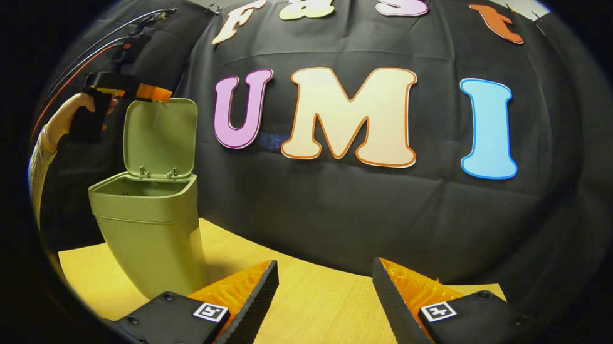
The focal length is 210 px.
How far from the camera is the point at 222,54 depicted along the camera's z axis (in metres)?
0.669

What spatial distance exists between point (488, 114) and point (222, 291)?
600 millimetres

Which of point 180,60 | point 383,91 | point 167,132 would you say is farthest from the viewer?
point 180,60

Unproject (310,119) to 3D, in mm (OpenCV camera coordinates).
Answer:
(9, -160, 530)

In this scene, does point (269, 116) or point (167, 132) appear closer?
point (167, 132)

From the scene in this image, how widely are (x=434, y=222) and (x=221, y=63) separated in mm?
952

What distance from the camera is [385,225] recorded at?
0.467 m

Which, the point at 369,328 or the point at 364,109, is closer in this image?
the point at 369,328

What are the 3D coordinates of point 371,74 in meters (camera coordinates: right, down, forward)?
(0.161, -0.292, 0.459)

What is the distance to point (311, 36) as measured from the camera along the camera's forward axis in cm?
54.0

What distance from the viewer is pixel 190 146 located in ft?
1.284

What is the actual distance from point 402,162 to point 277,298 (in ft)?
1.456

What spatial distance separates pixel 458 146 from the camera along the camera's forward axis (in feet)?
1.253

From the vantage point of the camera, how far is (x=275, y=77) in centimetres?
58.5

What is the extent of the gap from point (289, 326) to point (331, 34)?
2.794 feet

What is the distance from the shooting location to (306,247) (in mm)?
576

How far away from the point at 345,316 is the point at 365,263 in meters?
0.221

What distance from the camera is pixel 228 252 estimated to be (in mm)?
536

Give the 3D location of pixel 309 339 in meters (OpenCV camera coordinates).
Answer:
(-0.004, 0.321, 0.234)

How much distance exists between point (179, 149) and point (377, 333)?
57.4cm

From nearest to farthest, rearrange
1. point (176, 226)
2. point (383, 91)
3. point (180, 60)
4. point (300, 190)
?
point (176, 226) → point (383, 91) → point (300, 190) → point (180, 60)

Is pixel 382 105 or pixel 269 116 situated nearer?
pixel 382 105

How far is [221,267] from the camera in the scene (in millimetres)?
451
